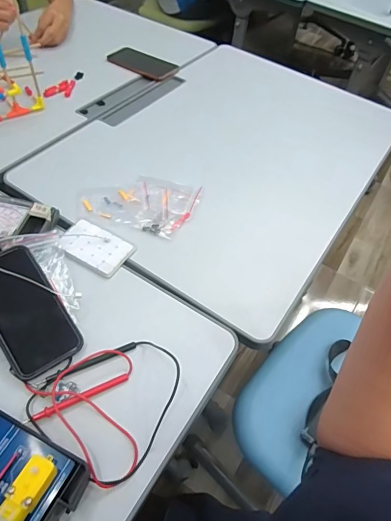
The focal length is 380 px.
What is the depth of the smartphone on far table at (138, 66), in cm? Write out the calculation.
Edges: (112, 53), (173, 76)
Real span ~ 15.0 cm
Apparent span = sqrt((173 - 112)**2 + (76 - 53)**2) = 65 px
Depth = focal length * real span / apparent span = 380 * 15.0 / 65 = 87.7 cm
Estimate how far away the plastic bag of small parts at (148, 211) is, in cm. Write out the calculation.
Edges: (82, 193), (192, 214)
Real span ~ 17.7 cm
Apparent span = sqrt((192 - 82)**2 + (214 - 193)**2) = 112 px
Depth = focal length * real span / apparent span = 380 * 17.7 / 112 = 60.1 cm
